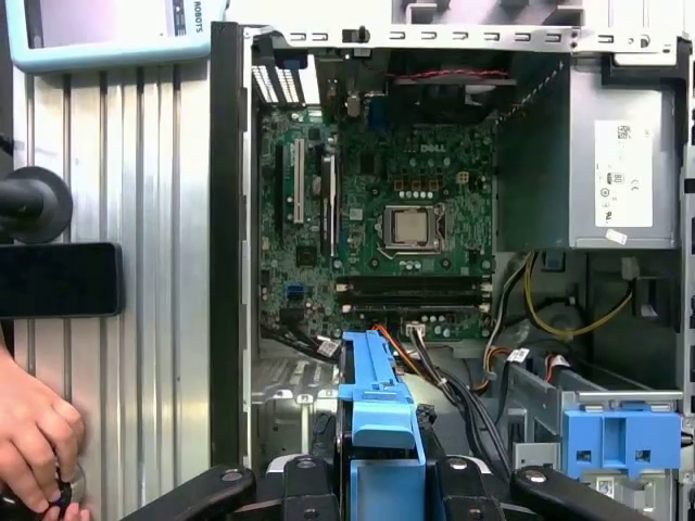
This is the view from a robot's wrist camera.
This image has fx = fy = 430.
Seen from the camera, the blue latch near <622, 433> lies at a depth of 30.6 centimeters.
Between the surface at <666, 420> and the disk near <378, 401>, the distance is 28.1 centimeters.
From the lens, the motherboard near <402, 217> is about 44.8 centimeters away.
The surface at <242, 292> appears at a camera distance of 30.0 centimeters.
